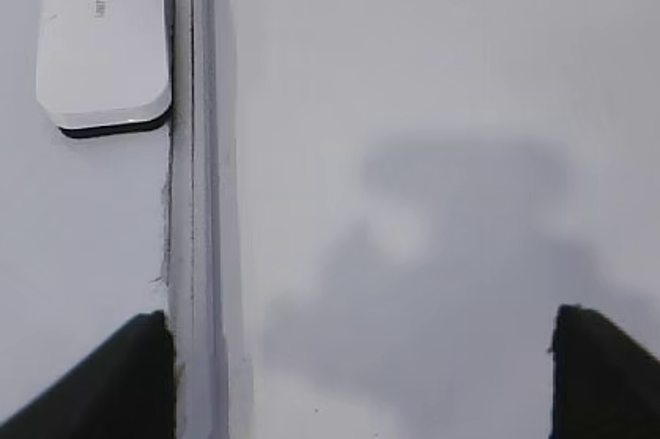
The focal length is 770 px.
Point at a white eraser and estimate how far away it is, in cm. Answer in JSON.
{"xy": [104, 44], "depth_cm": 38.6}
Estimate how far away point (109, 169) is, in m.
0.372
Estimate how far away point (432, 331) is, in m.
0.331
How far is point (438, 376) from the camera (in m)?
0.319
